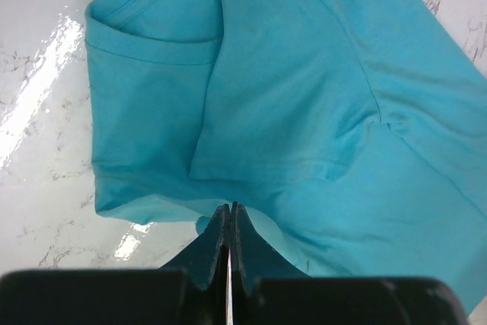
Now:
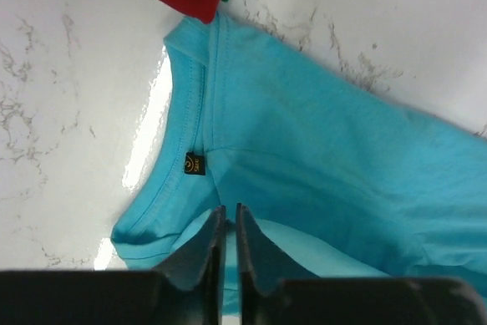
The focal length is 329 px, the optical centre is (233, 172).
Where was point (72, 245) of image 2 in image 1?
[19, 27]
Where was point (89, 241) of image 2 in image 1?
[47, 26]
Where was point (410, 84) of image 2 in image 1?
out of view
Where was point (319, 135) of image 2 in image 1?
out of view
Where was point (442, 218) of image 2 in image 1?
[394, 76]
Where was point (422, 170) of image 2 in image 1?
[388, 22]
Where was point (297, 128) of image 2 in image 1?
out of view
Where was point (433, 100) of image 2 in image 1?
out of view
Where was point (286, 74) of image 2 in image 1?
out of view
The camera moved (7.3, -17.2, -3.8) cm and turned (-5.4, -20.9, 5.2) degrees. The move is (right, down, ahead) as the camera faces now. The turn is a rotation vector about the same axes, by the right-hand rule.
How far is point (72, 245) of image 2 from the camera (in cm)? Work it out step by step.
Same point in image 1: (19, 27)
Lens distortion: small
Corrected for the turn = (19, 27) rotated by (5.4, 20.9, -5.2) degrees = (146, 27)
Shift in y = 27 − 245 = -218 px
Pixels from centre = 27 − 172 = -145 px
Depth = (focal length × move down − pixels from centre × move ahead) ÷ shift = (329 × (-17.2) − (-145) × (-3.8)) ÷ (-218) = (-5658.8 − 551) ÷ (-218) = -6209.8 ÷ (-218) = 28.5 cm
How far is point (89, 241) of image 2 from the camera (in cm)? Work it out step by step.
Same point in image 1: (47, 26)
Lens distortion: small
Corrected for the turn = (47, 26) rotated by (5.4, 20.9, -5.2) degrees = (167, 20)
Shift in y = 20 − 241 = -221 px
Pixels from centre = 20 − 172 = -152 px
Depth = (focal length × move down − pixels from centre × move ahead) ÷ shift = (329 × (-17.2) − (-152) × (-3.8)) ÷ (-221) = (-5658.8 − 577.6) ÷ (-221) = -6236.4 ÷ (-221) = 28.2 cm
